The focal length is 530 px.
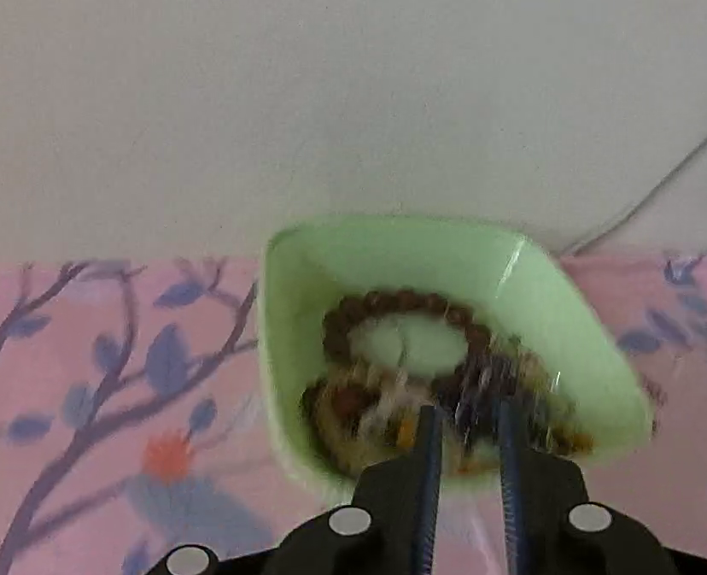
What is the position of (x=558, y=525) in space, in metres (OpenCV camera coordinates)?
(0.032, 0.039, 0.074)

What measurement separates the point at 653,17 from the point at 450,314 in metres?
0.222

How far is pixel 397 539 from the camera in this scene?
0.254ft

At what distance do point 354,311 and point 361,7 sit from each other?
165mm

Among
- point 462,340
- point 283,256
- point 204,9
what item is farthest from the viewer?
point 462,340

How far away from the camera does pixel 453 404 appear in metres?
0.259

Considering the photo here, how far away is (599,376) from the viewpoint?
9.75 inches

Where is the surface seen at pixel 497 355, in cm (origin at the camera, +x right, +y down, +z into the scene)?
(8.1, 3.9, 28.7)

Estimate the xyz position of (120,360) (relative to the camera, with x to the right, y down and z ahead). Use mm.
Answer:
(-127, 38, 262)

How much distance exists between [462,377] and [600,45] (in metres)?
0.205

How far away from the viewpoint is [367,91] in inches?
10.19

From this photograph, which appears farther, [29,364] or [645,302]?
[645,302]

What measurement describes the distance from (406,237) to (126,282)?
17.4cm

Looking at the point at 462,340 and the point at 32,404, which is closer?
the point at 32,404

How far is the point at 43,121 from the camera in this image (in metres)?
0.229

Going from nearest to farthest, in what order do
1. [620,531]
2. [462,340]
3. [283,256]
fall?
[620,531] < [283,256] < [462,340]

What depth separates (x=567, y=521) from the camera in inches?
2.82

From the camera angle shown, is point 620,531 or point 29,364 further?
point 29,364

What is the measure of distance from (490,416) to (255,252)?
169 millimetres

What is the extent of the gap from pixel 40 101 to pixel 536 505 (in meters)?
0.272

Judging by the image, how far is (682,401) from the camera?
29.2 cm

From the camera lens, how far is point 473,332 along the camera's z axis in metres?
0.304

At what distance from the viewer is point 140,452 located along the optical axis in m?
0.225
